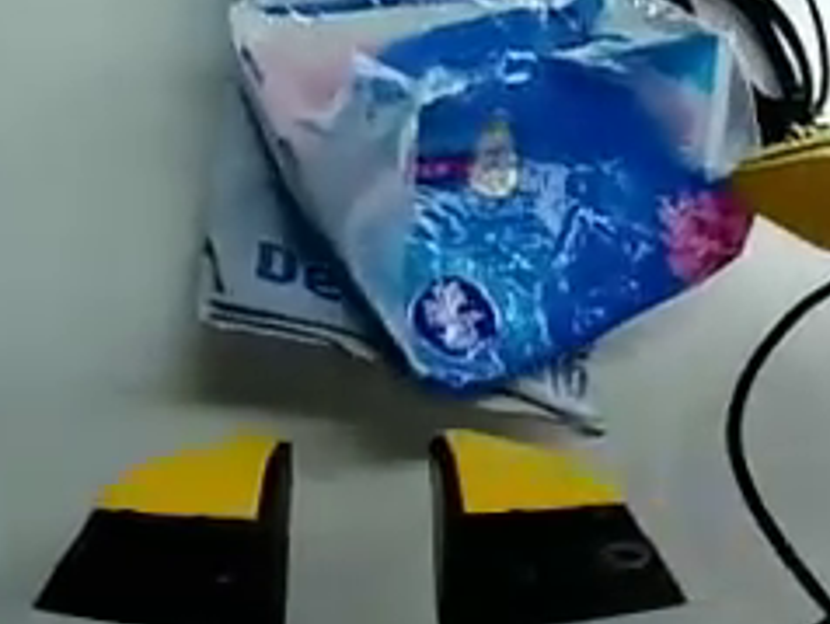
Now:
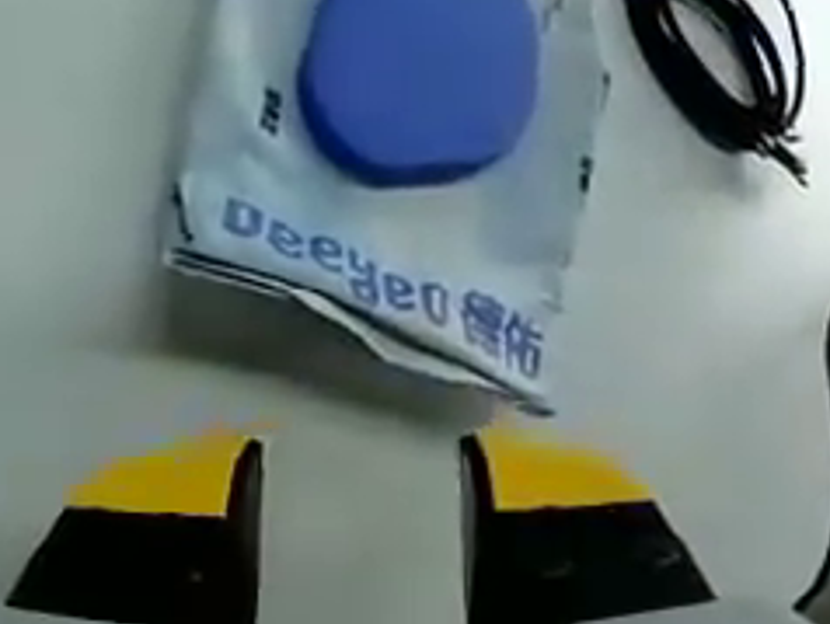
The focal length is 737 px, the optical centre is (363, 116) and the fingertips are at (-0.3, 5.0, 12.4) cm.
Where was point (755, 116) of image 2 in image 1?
[783, 108]
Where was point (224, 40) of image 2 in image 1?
[244, 78]
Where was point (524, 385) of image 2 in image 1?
[574, 407]
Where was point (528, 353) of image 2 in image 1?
[574, 374]
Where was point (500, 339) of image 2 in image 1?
[544, 364]
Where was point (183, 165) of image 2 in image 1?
[212, 211]
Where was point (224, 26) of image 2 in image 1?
[243, 64]
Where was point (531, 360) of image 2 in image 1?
[578, 381]
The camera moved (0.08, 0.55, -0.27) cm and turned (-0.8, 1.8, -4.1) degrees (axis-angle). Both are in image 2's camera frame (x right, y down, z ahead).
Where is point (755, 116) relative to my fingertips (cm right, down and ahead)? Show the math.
Match in image 1: (783, 108)
Lens distortion: too large to triangulate
Estimated depth ≈ 27.9 cm
Right of the camera ≈ 16.5 cm
Down from the camera ≈ 0.0 cm
From the fingertips = (right, down, depth) − fingertips = (16.5, 0.0, 27.9) − (-0.3, 5.0, 12.4) = (16.8, -5.0, 15.5) cm
Between the fingers? no
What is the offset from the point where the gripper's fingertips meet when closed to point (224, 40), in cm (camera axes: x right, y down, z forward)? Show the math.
Match in image 1: (244, 78)
Lens distortion: too large to triangulate
Estimated depth ≈ 18.5 cm
Right of the camera = (x − centre x) × depth / focal length = (224 − 363) × 18.5 / 737 = -3.5 cm
Down from the camera = (y − centre y) × depth / focal length = (40 − 116) × 18.5 / 737 = -1.9 cm
From the fingertips = (right, down, depth) − fingertips = (-3.5, -1.9, 18.5) − (-0.3, 5.0, 12.4) = (-3.2, -6.9, 6.1) cm
Between the fingers? no
